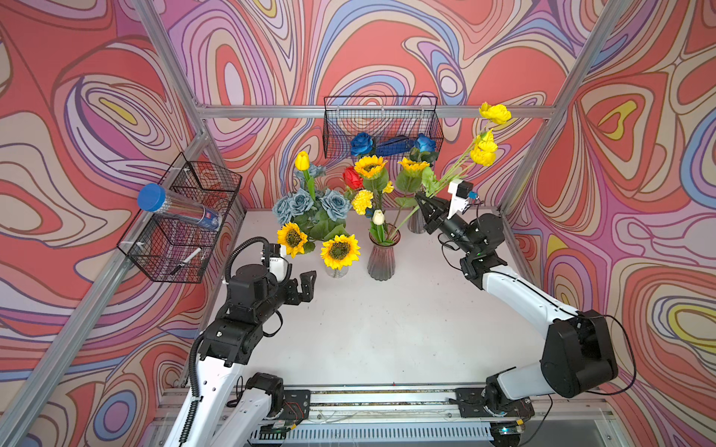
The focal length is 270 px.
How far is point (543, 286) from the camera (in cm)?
101.4
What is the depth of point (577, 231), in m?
0.833
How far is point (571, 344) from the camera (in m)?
0.430
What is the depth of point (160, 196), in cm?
62.7
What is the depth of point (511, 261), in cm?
106.2
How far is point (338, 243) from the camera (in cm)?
65.2
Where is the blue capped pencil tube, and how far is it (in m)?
(157, 199), 0.624 m
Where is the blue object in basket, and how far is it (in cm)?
(400, 144), 91.7 cm
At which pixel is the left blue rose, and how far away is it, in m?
(361, 143), 0.755 m
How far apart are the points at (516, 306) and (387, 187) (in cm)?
43.3
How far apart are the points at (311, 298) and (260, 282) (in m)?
0.150
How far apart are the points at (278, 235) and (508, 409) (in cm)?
73.7
